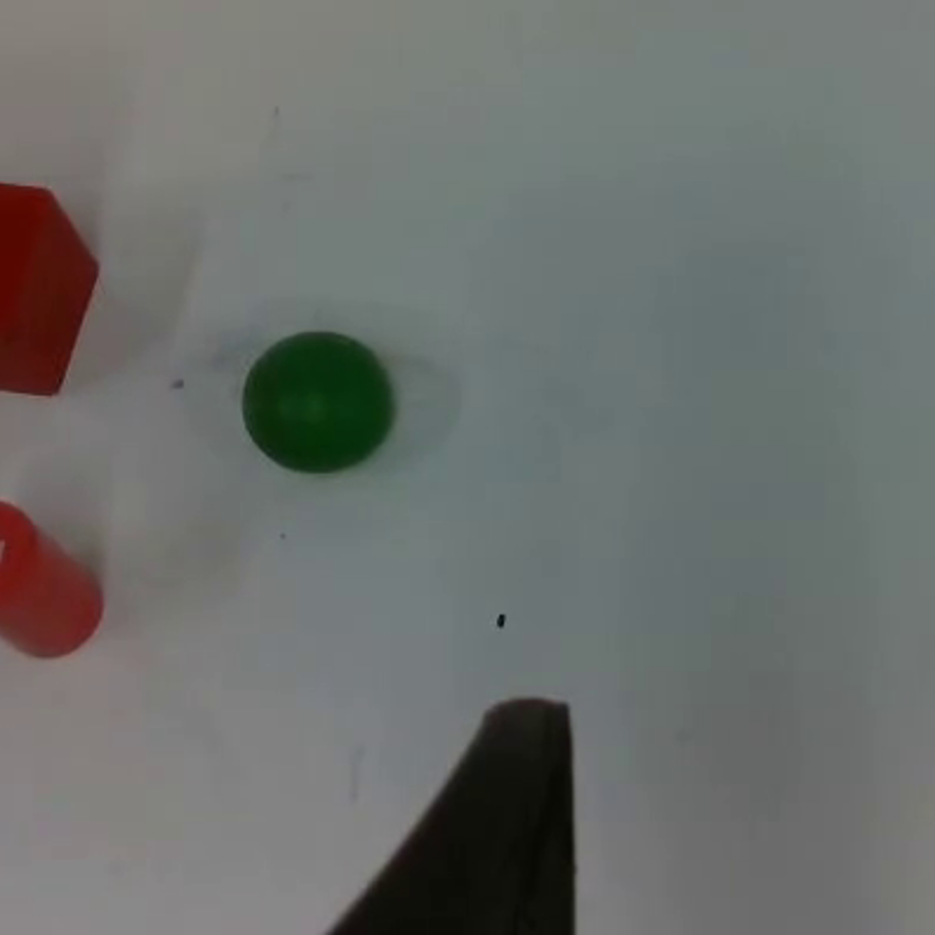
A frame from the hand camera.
Tell me if the ball would slide into a 6 cm opening without touching the sides.
Yes
Where along the depth axis is the cylinder, counting from the camera?
37.0 cm
